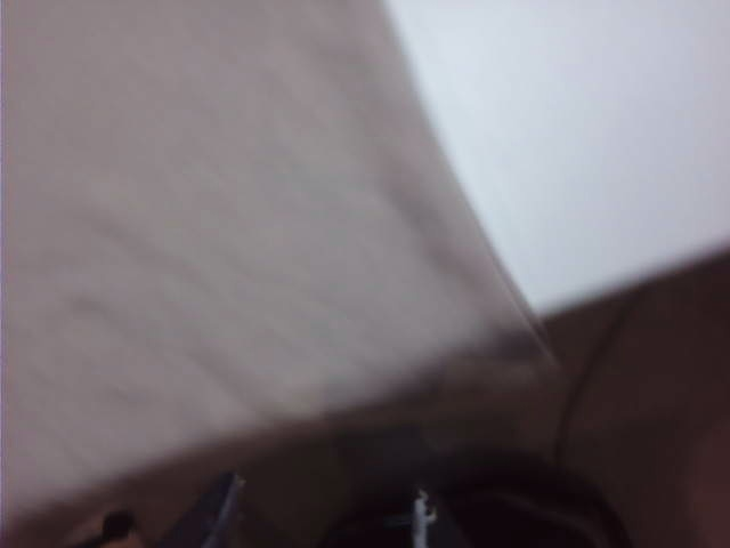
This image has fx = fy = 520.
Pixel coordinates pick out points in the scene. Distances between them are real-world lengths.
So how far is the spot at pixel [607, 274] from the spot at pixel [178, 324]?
128 mm

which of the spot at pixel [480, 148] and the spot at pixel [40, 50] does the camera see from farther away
the spot at pixel [40, 50]

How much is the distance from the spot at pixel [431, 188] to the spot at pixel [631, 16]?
61 mm

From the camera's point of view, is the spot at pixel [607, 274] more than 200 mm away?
no

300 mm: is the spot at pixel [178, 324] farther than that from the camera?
no

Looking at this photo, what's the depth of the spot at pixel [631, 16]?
122 mm

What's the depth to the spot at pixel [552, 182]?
126 mm

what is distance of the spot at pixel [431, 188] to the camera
138 mm

